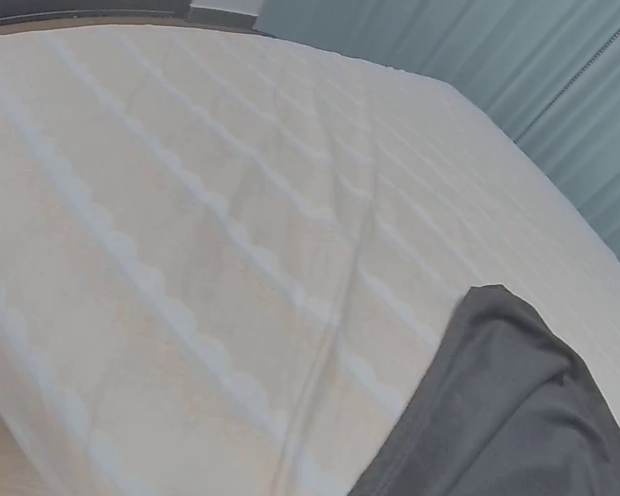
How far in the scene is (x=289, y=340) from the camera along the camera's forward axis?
0.215 meters

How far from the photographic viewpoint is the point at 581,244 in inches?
30.74

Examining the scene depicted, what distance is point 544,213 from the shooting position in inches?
29.20

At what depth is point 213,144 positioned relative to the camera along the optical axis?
32.0 centimetres

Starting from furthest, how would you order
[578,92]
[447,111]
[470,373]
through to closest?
1. [578,92]
2. [447,111]
3. [470,373]

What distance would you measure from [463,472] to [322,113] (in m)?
0.434

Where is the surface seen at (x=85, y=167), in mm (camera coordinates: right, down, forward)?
(-158, -63, 240)

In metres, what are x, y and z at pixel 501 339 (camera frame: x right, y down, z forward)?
(0.172, 0.077, 0.285)

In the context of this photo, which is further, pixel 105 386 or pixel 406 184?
pixel 406 184

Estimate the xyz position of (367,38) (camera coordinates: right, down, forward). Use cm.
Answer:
(26.0, -106.4, 172.6)

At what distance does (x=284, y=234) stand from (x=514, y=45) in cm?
161.5

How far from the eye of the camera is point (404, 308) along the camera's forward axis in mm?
282

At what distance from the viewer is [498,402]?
236mm

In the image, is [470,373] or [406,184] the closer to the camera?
[470,373]

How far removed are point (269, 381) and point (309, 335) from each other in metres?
0.044

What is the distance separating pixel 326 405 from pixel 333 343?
4.3 centimetres

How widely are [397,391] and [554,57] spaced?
1.653 metres

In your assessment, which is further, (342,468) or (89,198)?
(89,198)

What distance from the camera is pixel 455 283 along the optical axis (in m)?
0.341

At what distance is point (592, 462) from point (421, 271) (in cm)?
26.0

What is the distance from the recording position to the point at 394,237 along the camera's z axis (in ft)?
1.130

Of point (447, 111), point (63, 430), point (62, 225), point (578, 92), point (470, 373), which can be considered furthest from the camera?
point (578, 92)

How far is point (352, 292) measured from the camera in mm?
266
